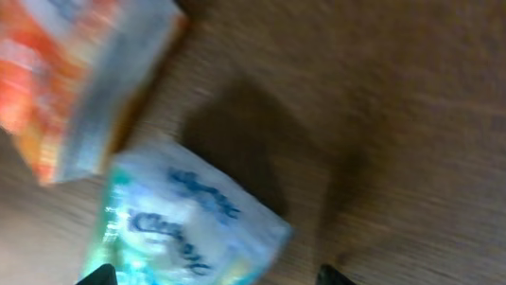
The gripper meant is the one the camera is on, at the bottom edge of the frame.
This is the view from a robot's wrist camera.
how far should the hand go to the side and up or down to be in front of the packet at (189, 238)
A rough figure will do. Write numbers in words. Left: six millimetres, up: twenty millimetres
